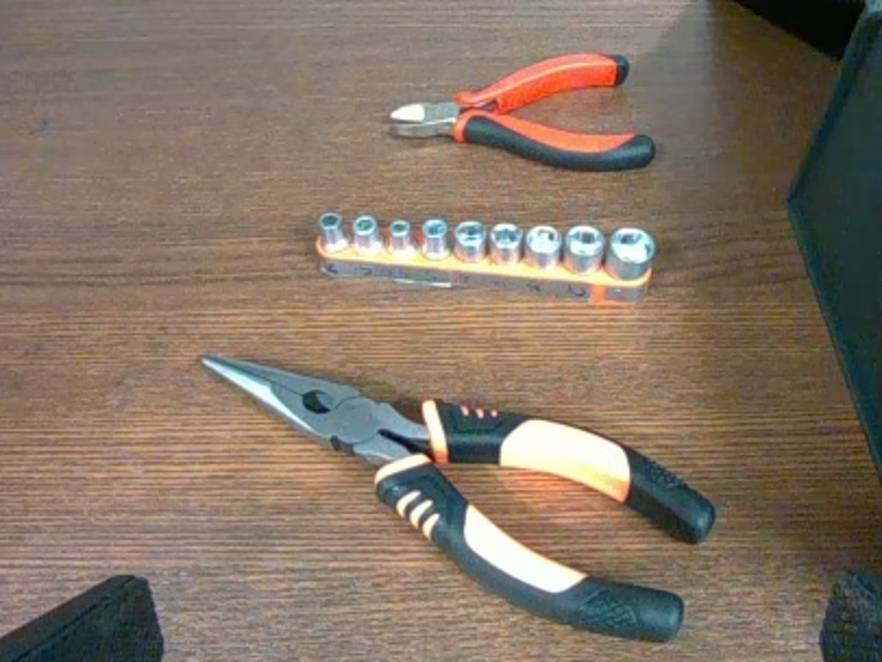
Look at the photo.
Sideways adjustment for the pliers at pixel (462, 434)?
left by 0.9 cm

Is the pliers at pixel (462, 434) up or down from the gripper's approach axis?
down

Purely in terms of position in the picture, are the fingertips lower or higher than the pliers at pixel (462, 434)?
lower

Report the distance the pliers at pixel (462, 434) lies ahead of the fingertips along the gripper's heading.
10.9 cm

